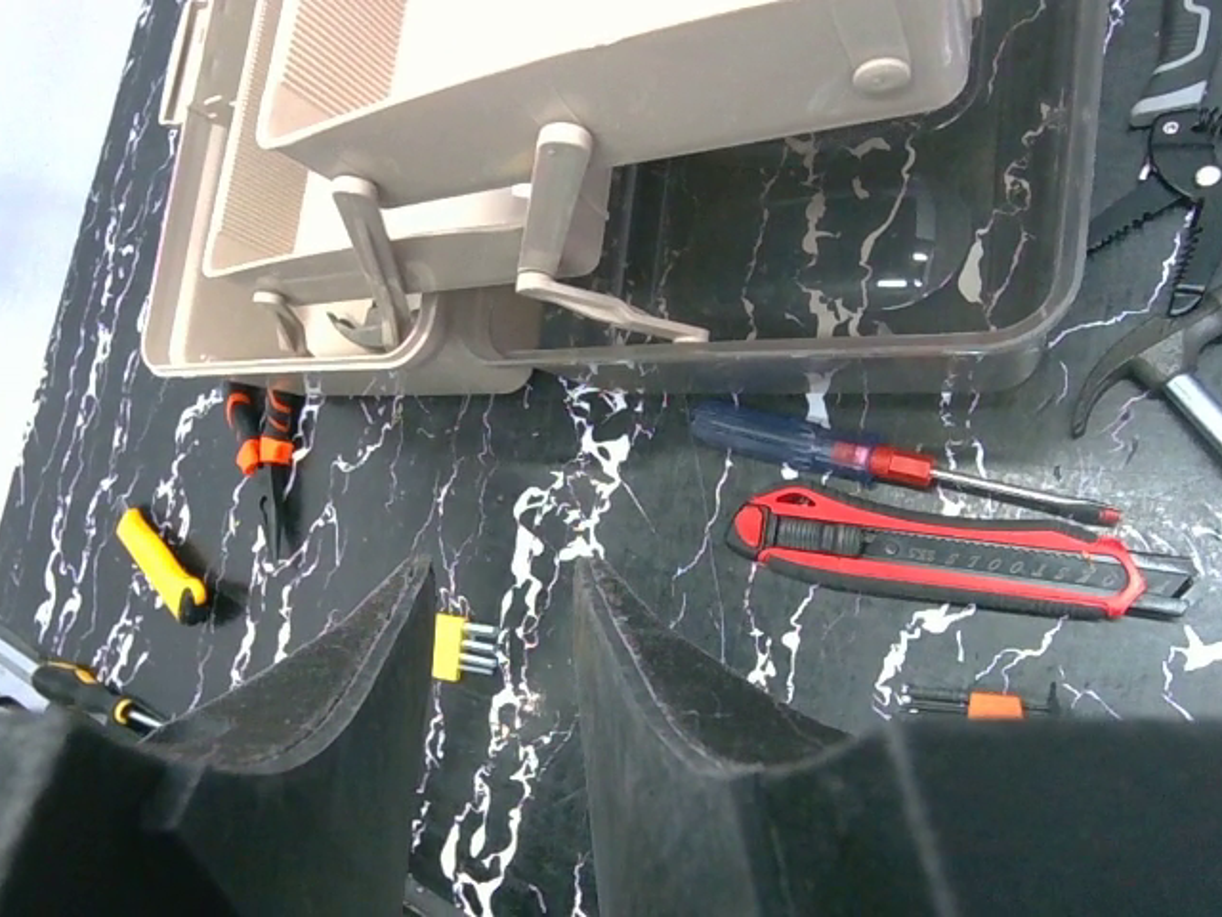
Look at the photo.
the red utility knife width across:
3 cm
